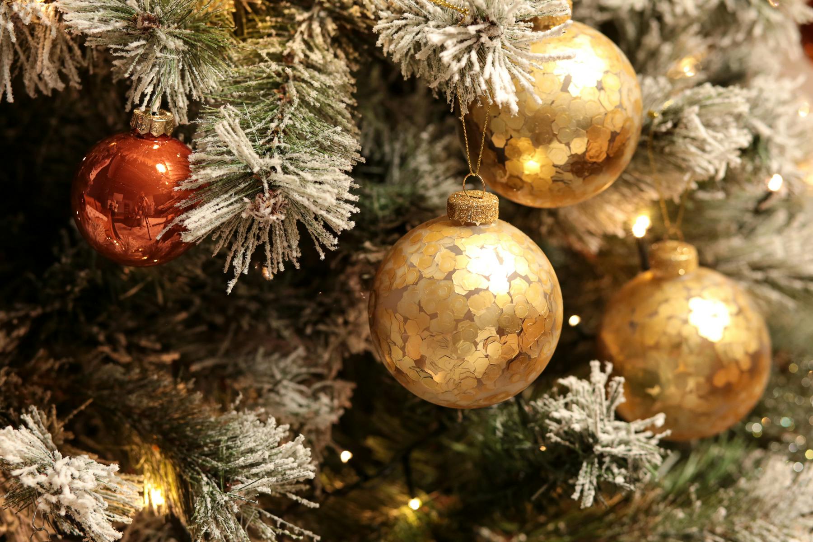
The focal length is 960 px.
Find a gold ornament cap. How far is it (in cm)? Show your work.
Position in the image: (673, 259)
Edges: (650, 259), (697, 258)
Apparent size = √((697 - 650)² + (259 - 258)²) = 47 px
Physical size ≈ 2.4 cm
Distance from the camera = focal length × physical size / apparent size = 960 × 2.4 / 47 = 49.0 cm
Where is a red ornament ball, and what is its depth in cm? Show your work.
Position in the image: (133, 193)
Edges: (121, 263), (147, 114)
Apparent size = √((147 - 121)² + (263 - 114)²) = 151 px
Physical size ≈ 6.1 cm
Distance from the camera = focal length × physical size / apparent size = 960 × 6.1 / 151 = 38.8 cm
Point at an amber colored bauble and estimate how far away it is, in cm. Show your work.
Position in the image: (465, 309)
Edges: (462, 408), (470, 190)
Apparent size = √((470 - 462)² + (408 - 190)²) = 218 px
Physical size ≈ 8.9 cm
Distance from the camera = focal length × physical size / apparent size = 960 × 8.9 / 218 = 39.2 cm
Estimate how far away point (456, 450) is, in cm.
55.8
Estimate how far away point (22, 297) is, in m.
0.469
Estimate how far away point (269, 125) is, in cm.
38.1
